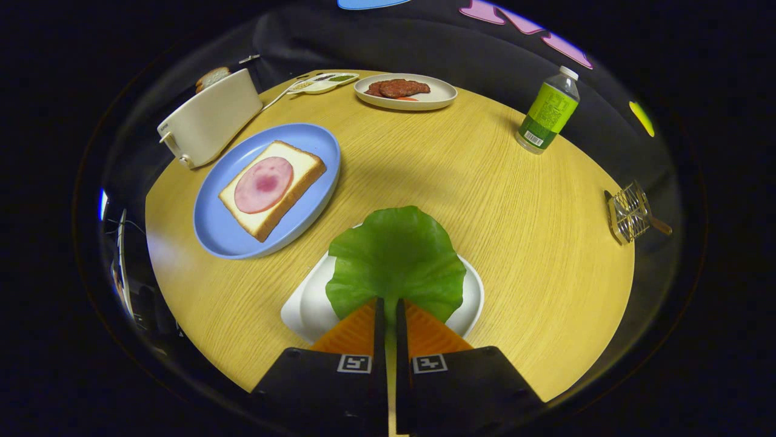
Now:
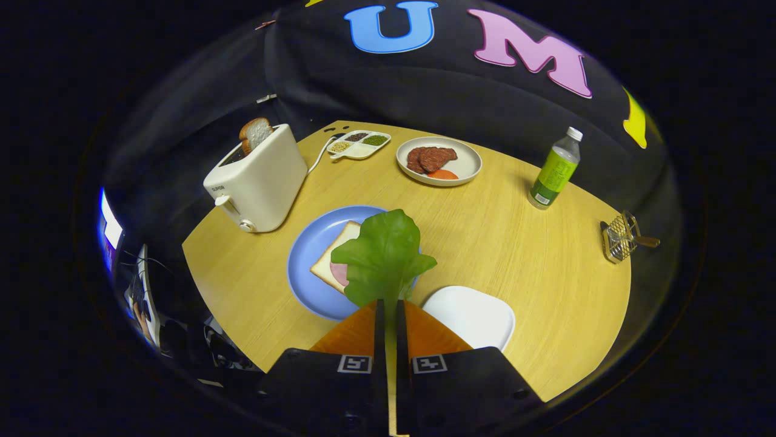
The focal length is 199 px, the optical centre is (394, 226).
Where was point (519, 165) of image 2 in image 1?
[506, 110]
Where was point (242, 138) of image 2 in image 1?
[198, 85]
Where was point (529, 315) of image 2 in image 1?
[510, 289]
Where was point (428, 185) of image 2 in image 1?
[387, 109]
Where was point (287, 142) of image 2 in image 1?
[241, 84]
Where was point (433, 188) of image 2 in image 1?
[391, 112]
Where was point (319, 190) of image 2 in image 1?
[265, 124]
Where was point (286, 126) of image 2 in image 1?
[244, 70]
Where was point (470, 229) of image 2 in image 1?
[428, 155]
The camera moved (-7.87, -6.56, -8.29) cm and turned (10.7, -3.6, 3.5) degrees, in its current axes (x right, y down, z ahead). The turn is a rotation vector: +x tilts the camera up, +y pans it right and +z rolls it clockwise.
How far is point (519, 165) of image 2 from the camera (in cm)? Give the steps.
Same point in image 1: (506, 110)
Lens distortion: too large to triangulate
Estimated depth ≈ 43.6 cm
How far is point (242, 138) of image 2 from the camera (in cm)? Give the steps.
Same point in image 1: (198, 85)
Lens distortion: too large to triangulate
Estimated depth ≈ 24.3 cm
